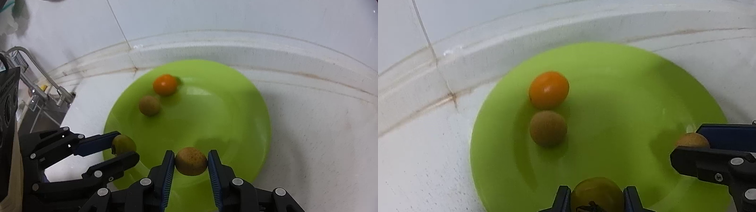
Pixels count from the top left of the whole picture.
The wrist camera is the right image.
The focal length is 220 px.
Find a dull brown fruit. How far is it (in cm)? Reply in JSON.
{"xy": [548, 128], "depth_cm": 15.6}
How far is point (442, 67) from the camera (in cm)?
17.0
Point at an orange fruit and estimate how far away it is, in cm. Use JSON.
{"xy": [549, 88], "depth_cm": 17.3}
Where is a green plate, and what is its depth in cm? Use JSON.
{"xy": [634, 80], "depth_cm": 21.3}
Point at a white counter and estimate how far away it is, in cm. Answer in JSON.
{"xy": [421, 197], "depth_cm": 13.8}
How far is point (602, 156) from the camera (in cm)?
17.0
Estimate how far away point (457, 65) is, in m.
0.18
